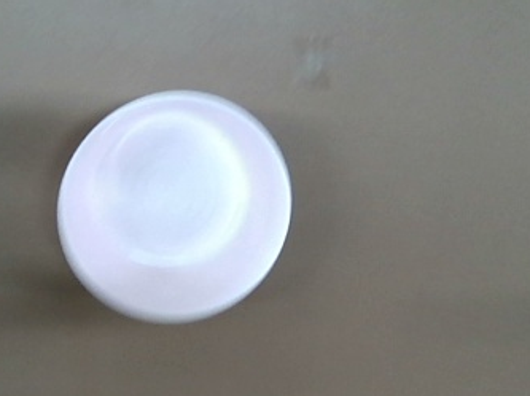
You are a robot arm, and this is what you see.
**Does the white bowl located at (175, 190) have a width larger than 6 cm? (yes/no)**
Yes

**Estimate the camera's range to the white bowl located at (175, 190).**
Approximately 0.352 m

